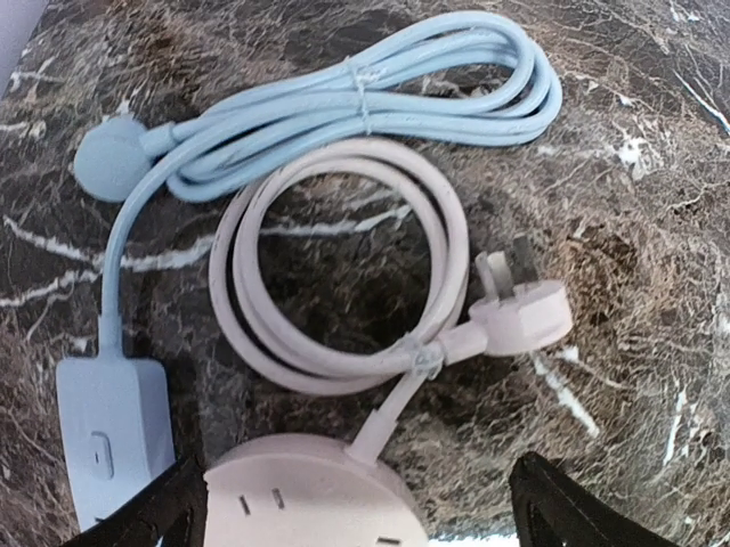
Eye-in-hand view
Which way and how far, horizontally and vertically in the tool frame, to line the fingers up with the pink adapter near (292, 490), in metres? Left by 0.023 metres, then down by 0.025 metres.
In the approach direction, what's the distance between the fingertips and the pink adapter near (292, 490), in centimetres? 1.4 centimetres.
